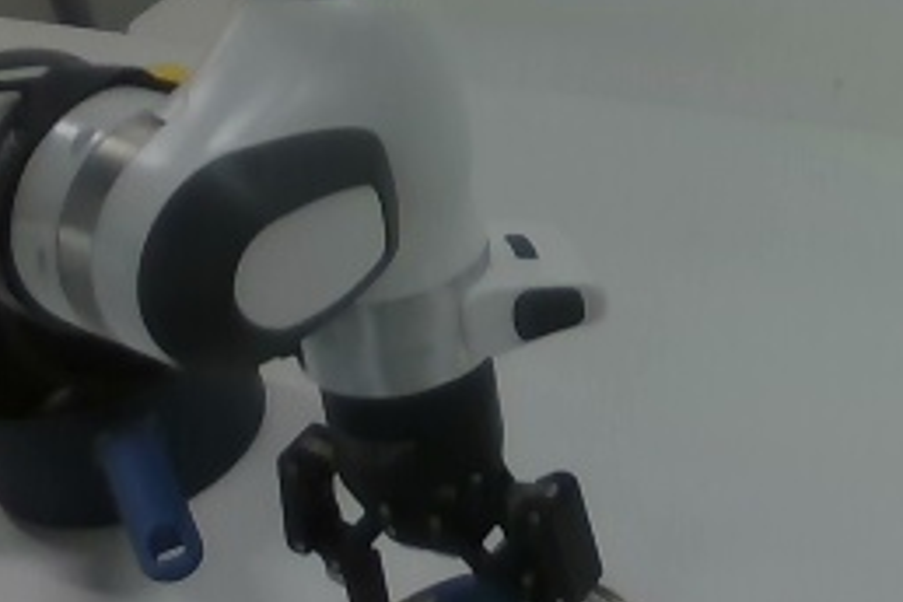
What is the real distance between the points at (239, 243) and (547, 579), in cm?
24.9
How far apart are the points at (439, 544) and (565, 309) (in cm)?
12.7
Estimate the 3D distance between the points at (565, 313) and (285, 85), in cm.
17.3
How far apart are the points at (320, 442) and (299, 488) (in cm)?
2.2
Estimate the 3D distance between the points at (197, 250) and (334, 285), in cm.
6.0
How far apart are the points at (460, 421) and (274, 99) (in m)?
0.184
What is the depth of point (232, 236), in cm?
74.8
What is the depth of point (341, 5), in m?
0.788
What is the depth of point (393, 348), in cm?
85.8
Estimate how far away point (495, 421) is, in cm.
92.2
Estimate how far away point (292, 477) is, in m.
0.961
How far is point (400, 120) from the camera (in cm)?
81.4
